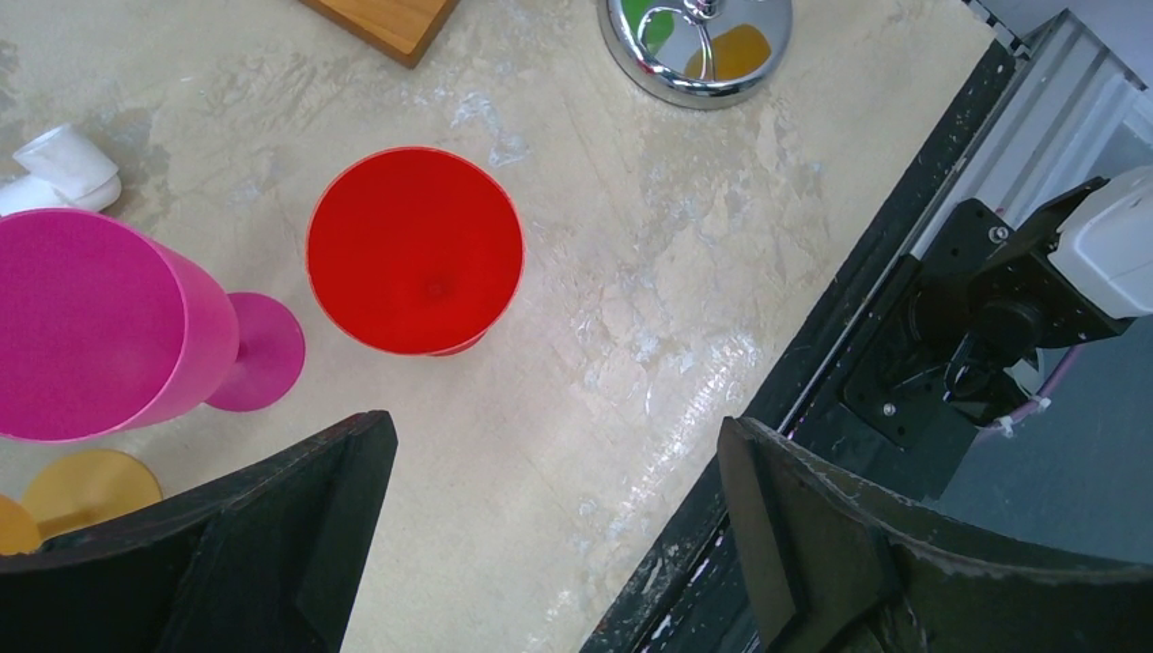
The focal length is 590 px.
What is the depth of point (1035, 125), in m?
0.483
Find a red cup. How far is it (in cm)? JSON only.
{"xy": [414, 231], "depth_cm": 28.6}
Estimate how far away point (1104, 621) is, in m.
0.045
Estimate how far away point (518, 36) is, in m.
0.416
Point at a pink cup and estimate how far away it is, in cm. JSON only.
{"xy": [129, 340], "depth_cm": 28.1}
